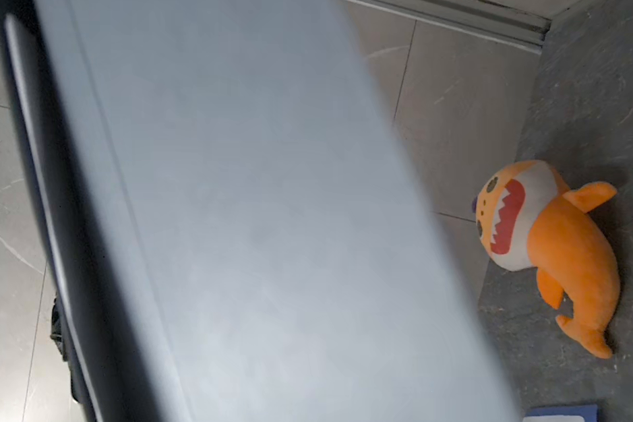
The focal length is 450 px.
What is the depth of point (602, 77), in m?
0.518
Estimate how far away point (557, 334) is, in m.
0.515
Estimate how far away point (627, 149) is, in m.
0.463
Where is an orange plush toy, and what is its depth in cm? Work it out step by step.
Position in the image: (536, 228)
Endpoints: (501, 170), (619, 290)
Apparent size = sqrt((619 - 501)**2 + (290 - 170)**2) = 168 px
Actual size ~ 17.1 cm
Depth = focal length * actual size / apparent size = 450 * 17.1 / 168 = 45.8 cm
